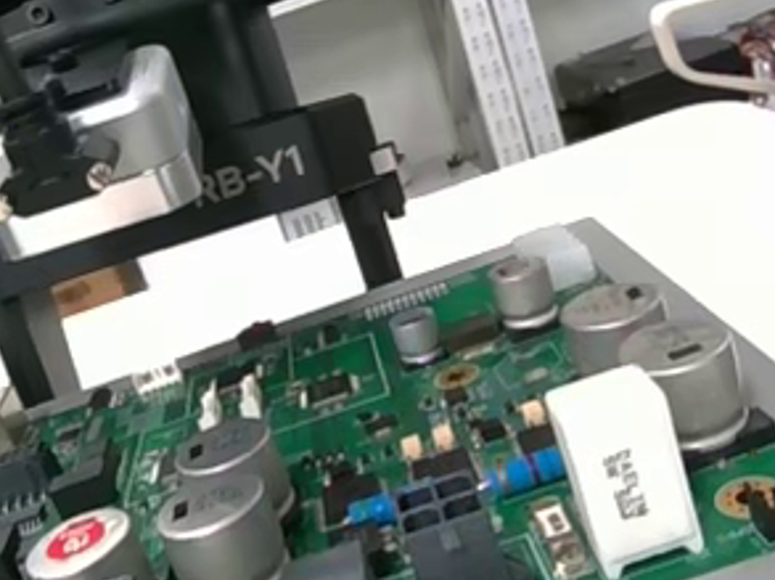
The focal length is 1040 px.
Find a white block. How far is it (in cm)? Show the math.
Pixel: (630, 485)
Edges: (598, 374), (652, 557)
Size in the image = √((652 - 598)² + (557 - 374)²) = 191 px
Physical size ≈ 2.7 cm
Depth = focal length × physical size / size in the image = 1040 × 2.7 / 191 = 14.7 cm
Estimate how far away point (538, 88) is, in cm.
257.1
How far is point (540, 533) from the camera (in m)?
0.166
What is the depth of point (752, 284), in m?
0.543
